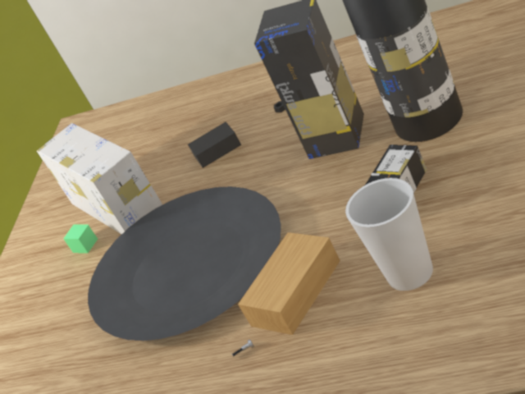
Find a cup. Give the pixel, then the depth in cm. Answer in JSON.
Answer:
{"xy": [394, 235], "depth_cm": 103.1}

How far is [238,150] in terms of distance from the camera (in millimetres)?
1416

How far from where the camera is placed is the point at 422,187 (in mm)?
1204

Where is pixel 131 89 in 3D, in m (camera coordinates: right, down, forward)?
(-0.225, -0.184, 1.796)

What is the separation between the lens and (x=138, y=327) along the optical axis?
47.03 inches

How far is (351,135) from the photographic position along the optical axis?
1.297 m

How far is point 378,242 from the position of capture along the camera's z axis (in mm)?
1039

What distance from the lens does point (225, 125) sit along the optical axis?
1.432 meters

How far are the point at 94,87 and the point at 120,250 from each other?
0.555 metres

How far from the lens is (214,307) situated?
1169 mm

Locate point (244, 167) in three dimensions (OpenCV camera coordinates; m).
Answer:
(-0.024, -0.039, 1.379)

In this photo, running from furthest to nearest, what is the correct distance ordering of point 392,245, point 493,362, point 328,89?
1. point 328,89
2. point 392,245
3. point 493,362

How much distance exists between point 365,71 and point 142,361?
0.526m

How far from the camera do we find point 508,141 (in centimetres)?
120.5

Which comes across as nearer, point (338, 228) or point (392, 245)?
point (392, 245)

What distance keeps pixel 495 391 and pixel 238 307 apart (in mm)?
333

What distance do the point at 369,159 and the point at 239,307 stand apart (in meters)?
0.279

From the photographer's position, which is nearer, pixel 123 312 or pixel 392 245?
pixel 392 245
